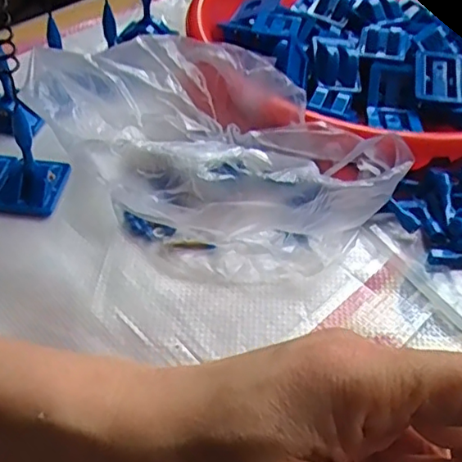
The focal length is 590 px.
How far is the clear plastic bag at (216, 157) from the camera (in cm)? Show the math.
Opposite edges: (32, 54), (354, 241)
Actual size ≈ 21.7 cm
Size in the image = sqrt((354 - 32)^2 + (241 - 54)^2) = 372 px
Depth = focal length * actual size / size in the image = 590 * 21.7 / 372 = 34.4 cm
